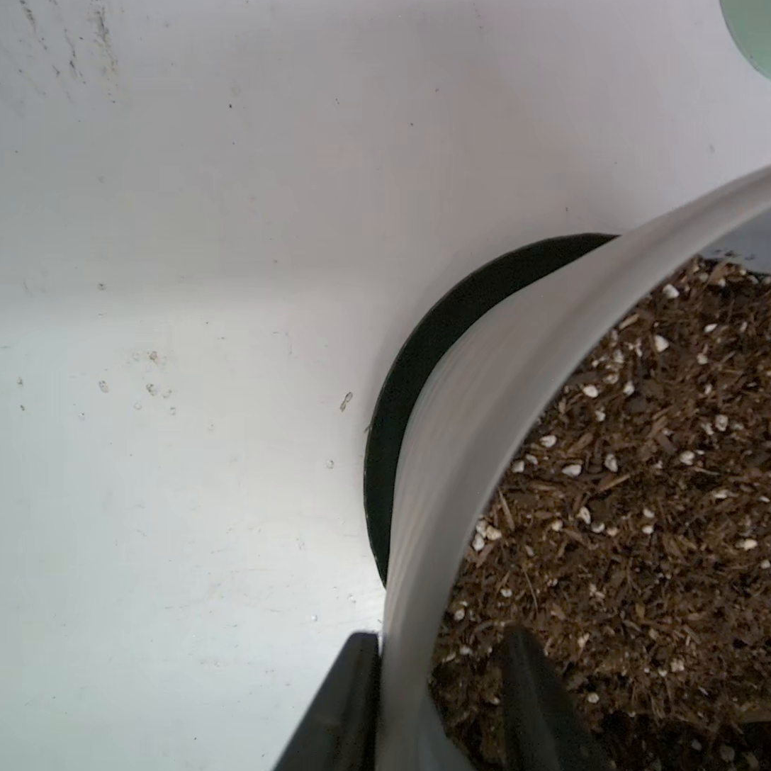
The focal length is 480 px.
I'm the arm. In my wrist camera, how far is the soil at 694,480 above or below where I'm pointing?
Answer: 0.1 centimeters up relative to the gripper axis.
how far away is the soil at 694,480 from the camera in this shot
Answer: Approximately 14.0 centimeters.
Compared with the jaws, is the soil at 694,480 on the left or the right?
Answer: Right, that's it.
